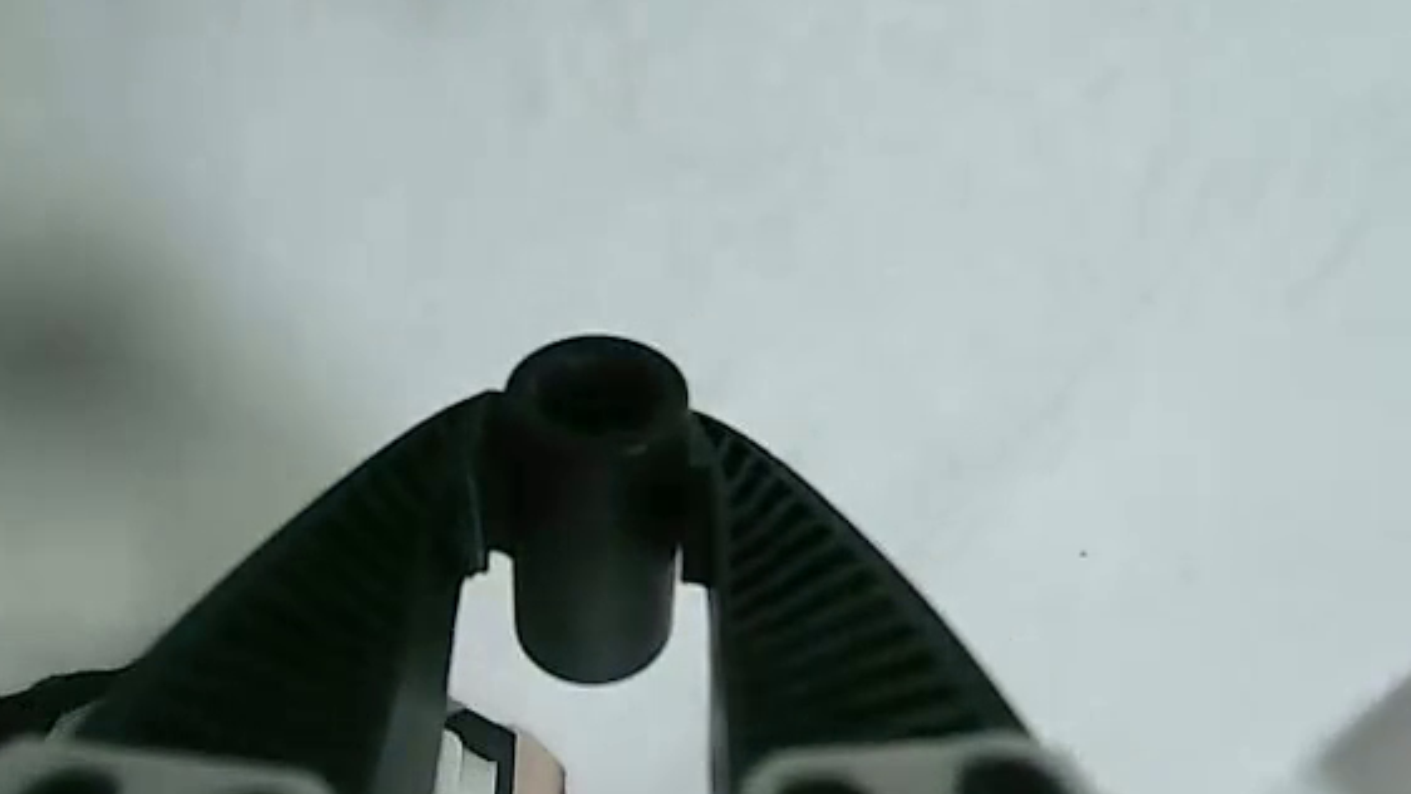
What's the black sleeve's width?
about 20 mm
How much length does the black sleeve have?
about 43 mm
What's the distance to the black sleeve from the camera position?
about 123 mm
